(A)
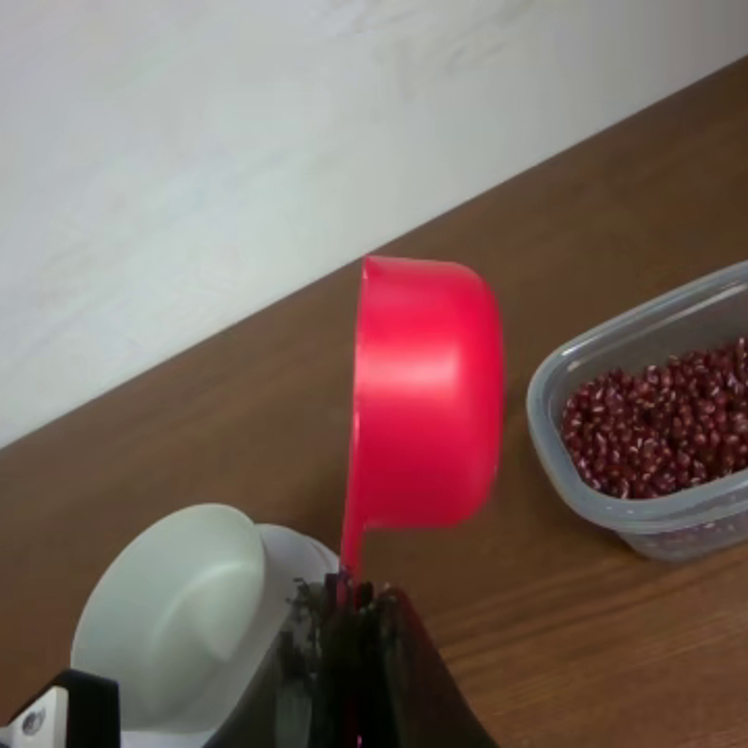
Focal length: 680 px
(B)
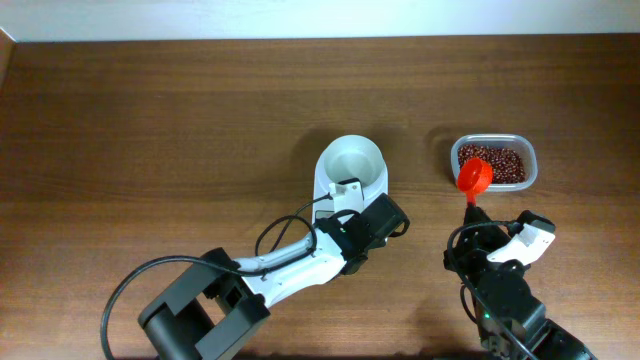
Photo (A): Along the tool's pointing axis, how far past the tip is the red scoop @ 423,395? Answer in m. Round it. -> Roughly 0.01 m.
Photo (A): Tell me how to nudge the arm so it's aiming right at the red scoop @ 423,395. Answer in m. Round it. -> Right 0.01 m, then up 0.03 m.
